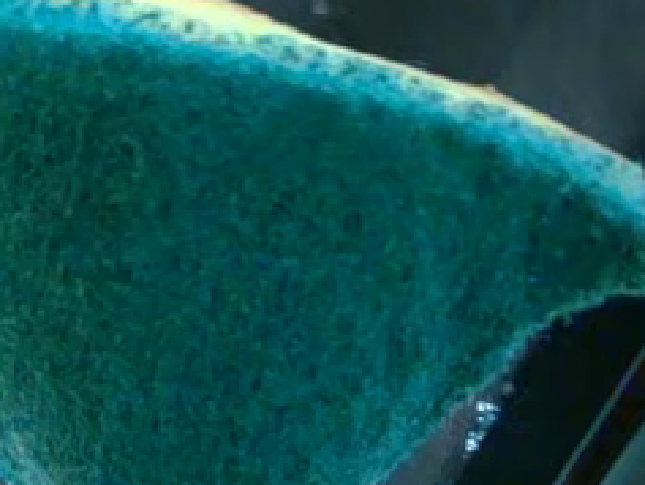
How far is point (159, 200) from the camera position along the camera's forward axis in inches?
2.72

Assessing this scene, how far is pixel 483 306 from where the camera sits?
7.6cm

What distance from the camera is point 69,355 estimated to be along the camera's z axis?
71 mm

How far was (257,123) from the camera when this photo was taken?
6.9 cm

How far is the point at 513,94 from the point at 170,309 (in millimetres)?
184

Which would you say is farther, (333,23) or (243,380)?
(333,23)

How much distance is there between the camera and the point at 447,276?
75 millimetres

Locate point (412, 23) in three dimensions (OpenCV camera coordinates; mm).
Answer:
(21, -55, 233)

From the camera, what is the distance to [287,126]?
7.0 cm

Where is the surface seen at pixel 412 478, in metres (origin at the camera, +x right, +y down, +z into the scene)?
(0.026, 0.070, 0.263)

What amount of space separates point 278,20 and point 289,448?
0.17 metres

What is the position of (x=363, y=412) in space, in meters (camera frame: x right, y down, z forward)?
(0.003, 0.014, 0.075)

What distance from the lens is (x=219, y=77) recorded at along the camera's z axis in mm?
69

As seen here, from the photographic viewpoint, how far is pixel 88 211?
69 mm

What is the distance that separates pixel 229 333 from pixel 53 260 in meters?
0.02

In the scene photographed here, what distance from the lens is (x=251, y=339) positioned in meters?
0.07

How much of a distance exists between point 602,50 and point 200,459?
19.5 centimetres

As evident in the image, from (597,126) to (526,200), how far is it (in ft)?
0.58
